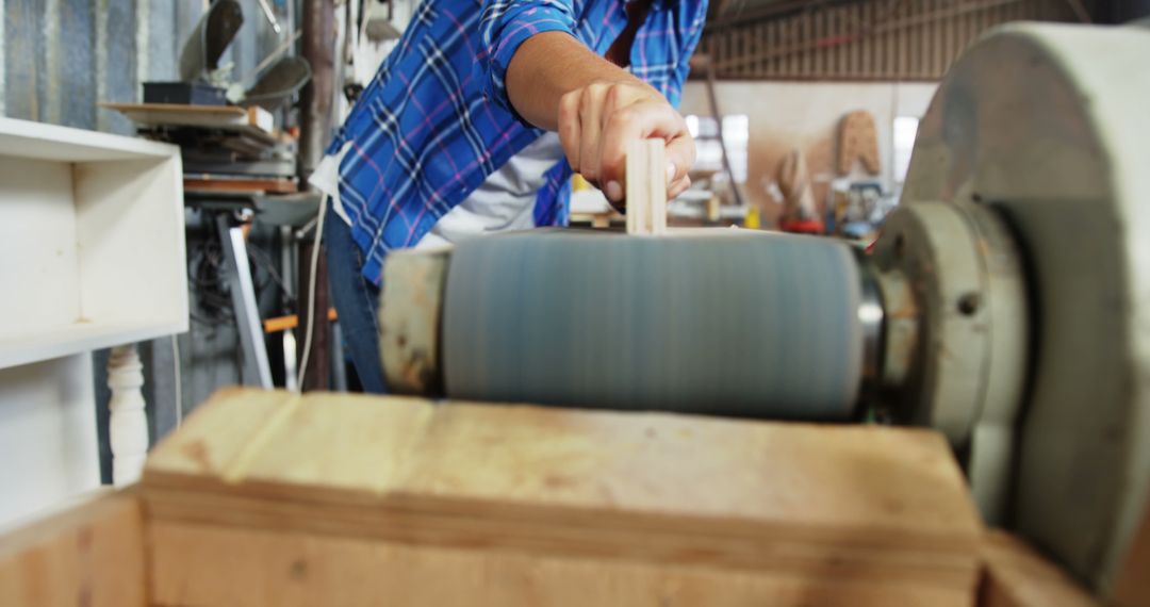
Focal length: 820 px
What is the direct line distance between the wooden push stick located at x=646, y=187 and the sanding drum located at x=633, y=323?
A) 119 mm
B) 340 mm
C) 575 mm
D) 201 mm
A
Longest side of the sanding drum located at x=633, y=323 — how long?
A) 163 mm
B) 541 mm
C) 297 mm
C
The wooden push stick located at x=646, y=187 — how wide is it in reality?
27 mm
